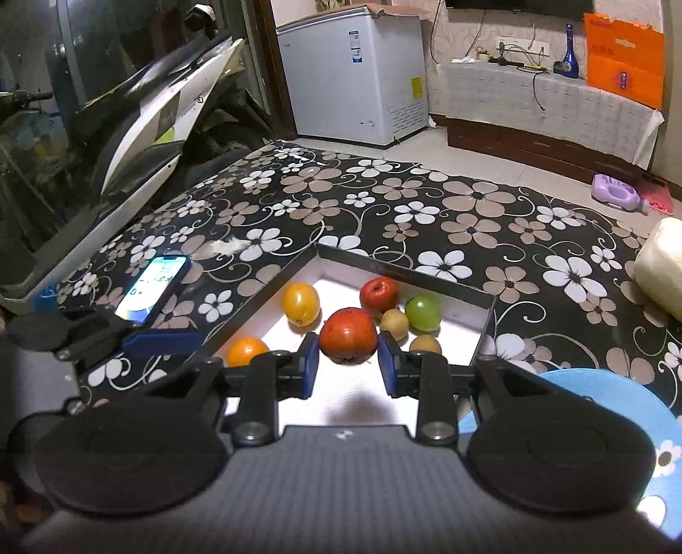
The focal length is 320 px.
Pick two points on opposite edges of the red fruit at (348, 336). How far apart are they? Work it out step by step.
Physical span: about 2.7 cm
Edge pixels: (348, 307), (348, 364)
Span in the image = 364 - 307 = 57 px
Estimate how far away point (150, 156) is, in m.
0.905
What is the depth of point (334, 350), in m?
0.135
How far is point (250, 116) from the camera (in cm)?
126.0
